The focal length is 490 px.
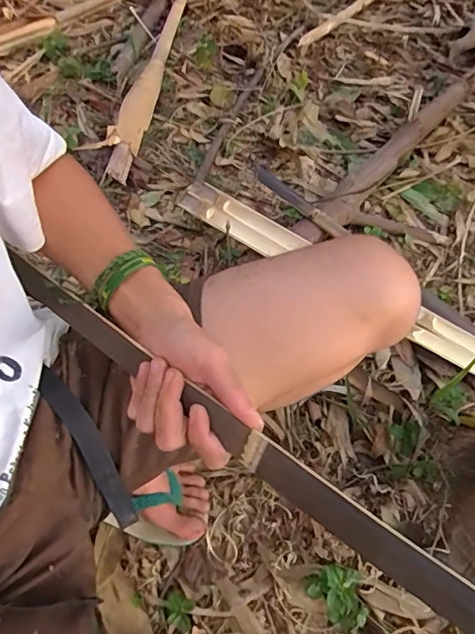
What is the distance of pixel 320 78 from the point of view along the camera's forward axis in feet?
4.306

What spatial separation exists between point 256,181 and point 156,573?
2.589ft

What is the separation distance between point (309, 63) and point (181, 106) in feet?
1.360

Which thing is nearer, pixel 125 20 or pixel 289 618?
pixel 289 618

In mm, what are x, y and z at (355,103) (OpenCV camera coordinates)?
(302, -545, 1239)

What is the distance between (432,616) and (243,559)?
9.89 inches

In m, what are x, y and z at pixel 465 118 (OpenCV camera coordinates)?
(0.593, -0.517, 1.258)

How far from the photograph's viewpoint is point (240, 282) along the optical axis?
0.465 metres

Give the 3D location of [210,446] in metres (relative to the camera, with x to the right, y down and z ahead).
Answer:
(-0.019, 0.091, 0.341)

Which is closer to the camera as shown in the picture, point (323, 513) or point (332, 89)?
point (323, 513)

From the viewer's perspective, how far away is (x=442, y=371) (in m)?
0.826

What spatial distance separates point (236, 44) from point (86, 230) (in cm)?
114.9

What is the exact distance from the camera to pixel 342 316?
429 mm

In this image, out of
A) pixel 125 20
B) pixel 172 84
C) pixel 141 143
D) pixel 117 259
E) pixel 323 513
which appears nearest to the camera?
pixel 323 513

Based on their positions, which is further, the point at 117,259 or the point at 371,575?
the point at 371,575

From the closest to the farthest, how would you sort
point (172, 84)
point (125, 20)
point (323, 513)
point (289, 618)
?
1. point (323, 513)
2. point (289, 618)
3. point (172, 84)
4. point (125, 20)

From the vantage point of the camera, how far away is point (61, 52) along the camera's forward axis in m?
1.269

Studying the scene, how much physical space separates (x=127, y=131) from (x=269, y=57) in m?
0.492

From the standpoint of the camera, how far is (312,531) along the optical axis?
2.240ft

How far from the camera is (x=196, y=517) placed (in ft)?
2.209

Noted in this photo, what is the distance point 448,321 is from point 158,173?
2.203 feet

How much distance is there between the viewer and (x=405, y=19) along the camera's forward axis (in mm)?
1531

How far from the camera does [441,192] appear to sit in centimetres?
107.4
